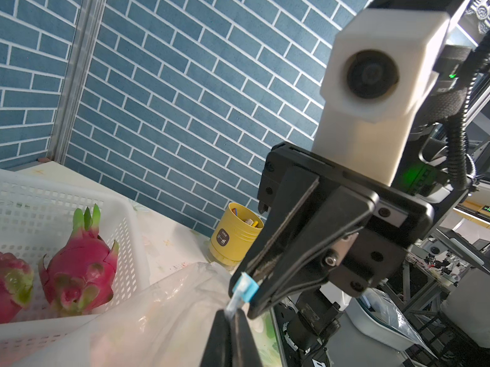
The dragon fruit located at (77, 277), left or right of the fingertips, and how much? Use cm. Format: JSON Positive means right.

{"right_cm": -19.7}

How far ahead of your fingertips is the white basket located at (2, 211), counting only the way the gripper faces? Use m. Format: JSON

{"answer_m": 0.224}

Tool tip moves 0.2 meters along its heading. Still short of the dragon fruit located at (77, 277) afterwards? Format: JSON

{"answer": false}

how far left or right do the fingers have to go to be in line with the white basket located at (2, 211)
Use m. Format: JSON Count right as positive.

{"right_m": -0.360}

